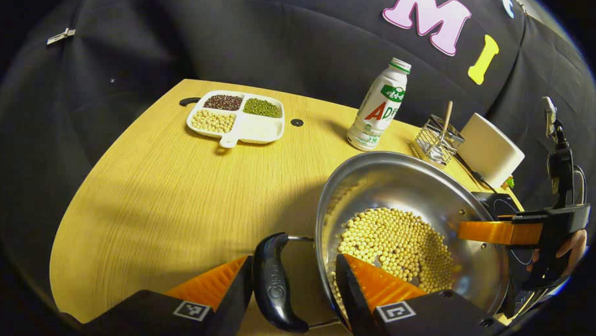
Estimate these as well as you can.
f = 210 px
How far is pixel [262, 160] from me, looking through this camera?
Relative to the camera, pixel [262, 160] sits at a depth of 28.5 cm.
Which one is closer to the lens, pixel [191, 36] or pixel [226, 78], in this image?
Of pixel [191, 36] and pixel [226, 78], the one in front from the camera's view is pixel [191, 36].
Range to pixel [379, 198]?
The distance from the camera to pixel [379, 198] is 25.6 cm.
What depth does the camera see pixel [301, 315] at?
From where the picture was taken, pixel [301, 315] is about 14.1 cm away.
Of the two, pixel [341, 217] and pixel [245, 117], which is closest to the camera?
Of pixel [341, 217] and pixel [245, 117], the one in front from the camera's view is pixel [341, 217].
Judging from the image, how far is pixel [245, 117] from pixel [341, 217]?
The real-world distance between pixel [245, 117] and pixel [341, 217] is approximately 23.1 cm.
